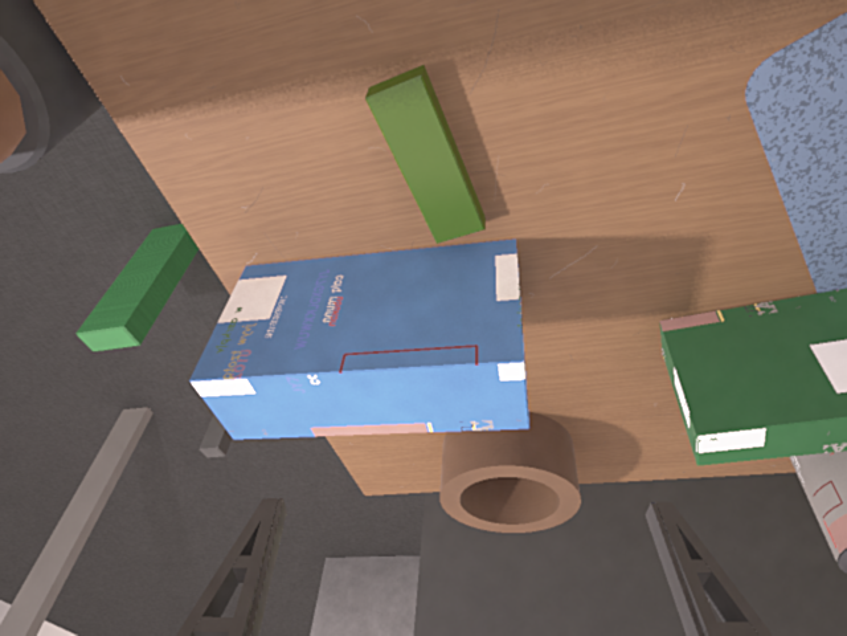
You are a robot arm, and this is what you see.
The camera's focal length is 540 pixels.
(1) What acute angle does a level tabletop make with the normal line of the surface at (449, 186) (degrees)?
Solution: 90°
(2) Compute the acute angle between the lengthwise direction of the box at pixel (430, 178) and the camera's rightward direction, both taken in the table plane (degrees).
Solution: 67°
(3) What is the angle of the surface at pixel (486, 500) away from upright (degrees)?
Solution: 0°
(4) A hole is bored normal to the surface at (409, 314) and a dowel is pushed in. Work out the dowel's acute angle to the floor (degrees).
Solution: 0°
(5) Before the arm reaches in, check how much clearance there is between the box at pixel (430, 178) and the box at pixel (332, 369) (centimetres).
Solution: 1.1 cm
